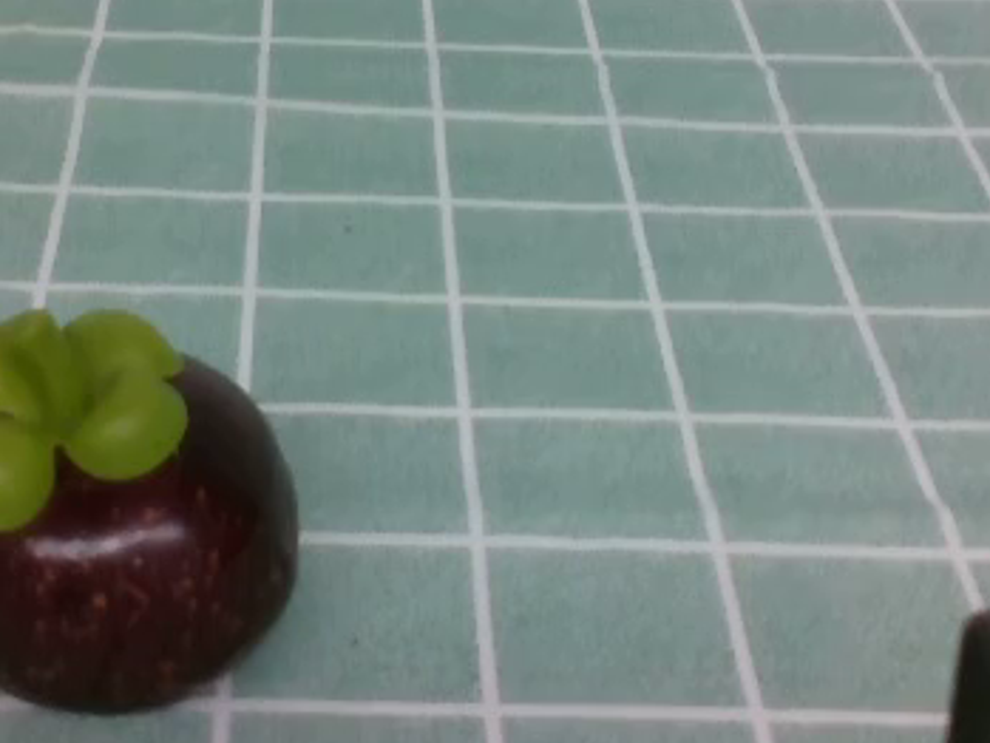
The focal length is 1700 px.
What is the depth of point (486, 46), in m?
0.525
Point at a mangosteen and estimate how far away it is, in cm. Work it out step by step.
Pixel: (80, 574)
Edge pixels: (101, 711), (114, 314)
Apparent size = √((114 − 101)² + (711 − 314)²) = 397 px
True size ≈ 7.6 cm
Distance from the camera = focal length × true size / apparent size = 1700 × 7.6 / 397 = 32.5 cm
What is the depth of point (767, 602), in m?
0.357
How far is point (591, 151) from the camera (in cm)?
48.4
